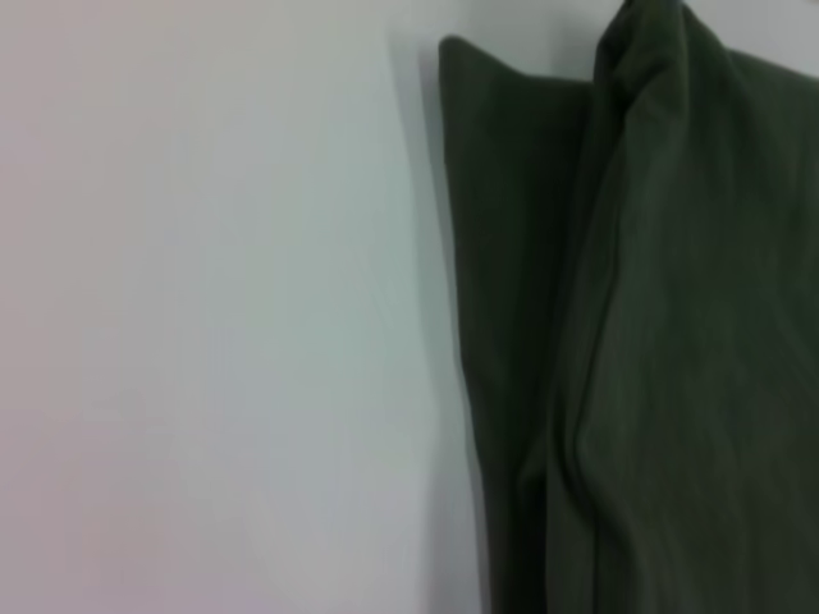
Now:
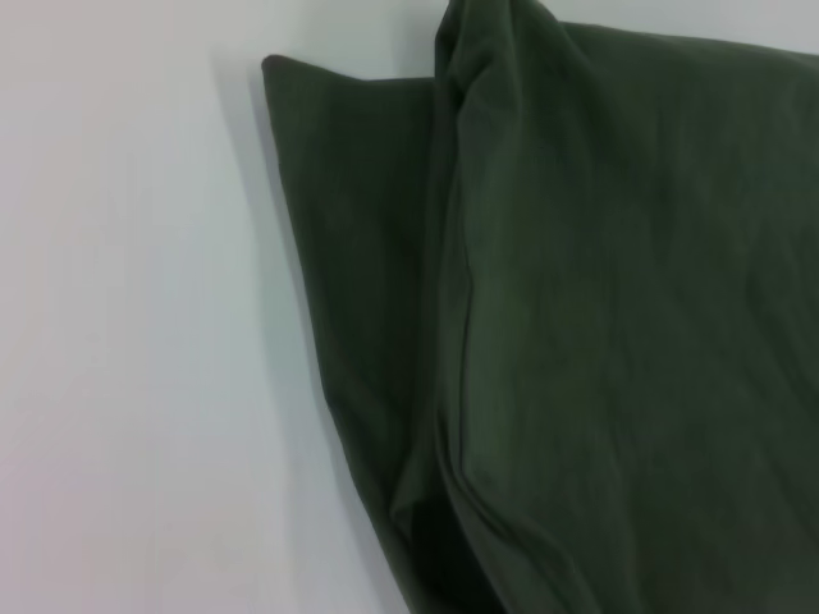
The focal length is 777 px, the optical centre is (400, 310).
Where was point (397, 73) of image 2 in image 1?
[552, 72]
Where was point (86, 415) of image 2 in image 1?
[252, 342]
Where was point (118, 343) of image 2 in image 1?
[285, 281]
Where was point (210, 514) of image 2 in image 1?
[354, 453]
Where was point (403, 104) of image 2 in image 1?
[559, 101]
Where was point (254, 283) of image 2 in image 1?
[408, 246]
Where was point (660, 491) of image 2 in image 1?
[761, 503]
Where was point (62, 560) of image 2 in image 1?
[220, 473]
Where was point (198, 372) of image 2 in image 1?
[353, 320]
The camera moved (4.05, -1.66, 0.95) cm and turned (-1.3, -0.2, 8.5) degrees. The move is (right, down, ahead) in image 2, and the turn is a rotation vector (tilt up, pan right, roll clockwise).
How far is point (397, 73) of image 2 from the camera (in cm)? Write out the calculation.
Same point in image 1: (552, 72)
Lens distortion: small
Corrected for the turn = (552, 72) rotated by (1.3, 0.2, -8.5) degrees = (517, 32)
Parallax in x = 517 - 397 = 120 px
Pixels from centre = 517 - 400 = 117 px
Depth = (focal length * move right - pixels from centre * move ahead) / parallax = (777 * 4.05 - 117 * 0.95) / 120 = (3146.85 - 111.15) / 120 = 3035.7 / 120 = 25.3 cm
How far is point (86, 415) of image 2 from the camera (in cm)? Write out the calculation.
Same point in image 1: (252, 342)
Lens distortion: small
Corrected for the turn = (252, 342) rotated by (1.3, 0.2, -8.5) degrees = (260, 346)
Parallax in x = 260 - 86 = 174 px
Pixels from centre = 260 - 400 = -140 px
Depth = (focal length * move right - pixels from centre * move ahead) / parallax = (777 * 4.05 - (-140) * 0.95) / 174 = (3146.85 - (-133)) / 174 = 3279.85 / 174 = 18.8 cm
